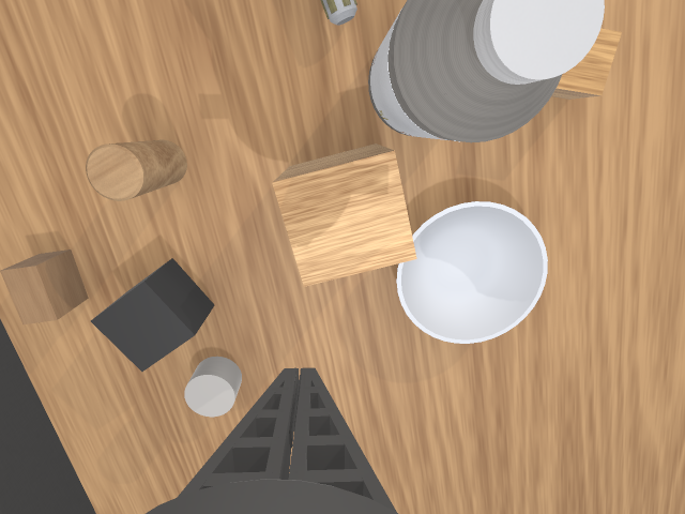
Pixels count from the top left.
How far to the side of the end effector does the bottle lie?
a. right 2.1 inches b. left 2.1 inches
a

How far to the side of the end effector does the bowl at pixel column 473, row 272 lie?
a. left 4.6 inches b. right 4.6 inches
b

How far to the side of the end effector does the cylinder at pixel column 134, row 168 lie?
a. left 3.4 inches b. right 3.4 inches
a

